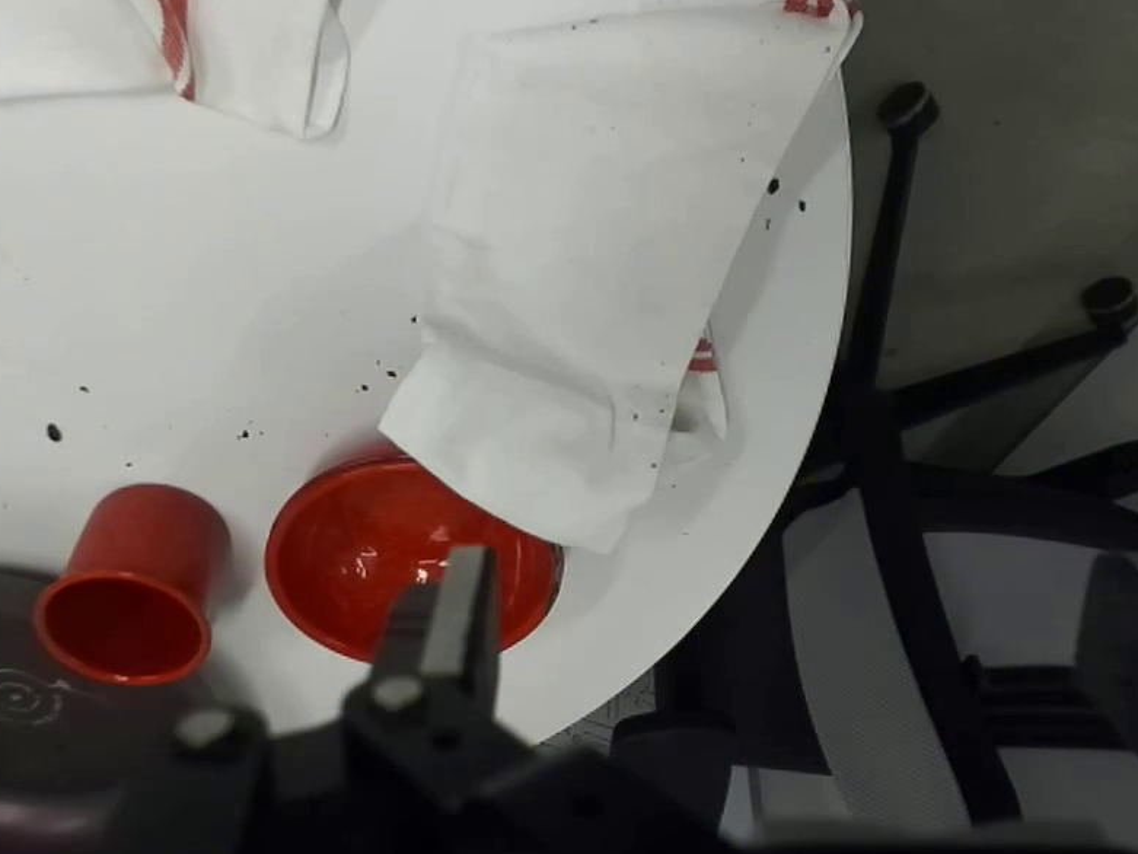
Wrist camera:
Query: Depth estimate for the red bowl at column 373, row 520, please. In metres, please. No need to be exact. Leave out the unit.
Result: 0.62
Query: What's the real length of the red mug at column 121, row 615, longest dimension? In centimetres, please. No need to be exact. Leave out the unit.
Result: 11
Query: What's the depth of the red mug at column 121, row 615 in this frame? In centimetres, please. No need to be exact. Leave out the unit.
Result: 60
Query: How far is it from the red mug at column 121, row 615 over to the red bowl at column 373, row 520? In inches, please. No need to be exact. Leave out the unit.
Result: 6
